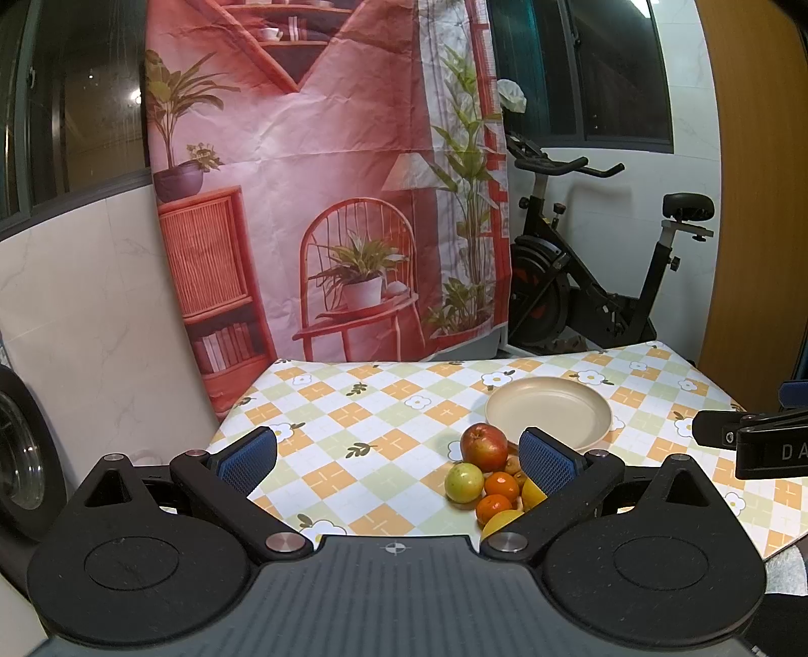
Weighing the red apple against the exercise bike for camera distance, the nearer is the red apple.
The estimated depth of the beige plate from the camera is 55.5 cm.
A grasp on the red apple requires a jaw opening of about 5.8 cm.
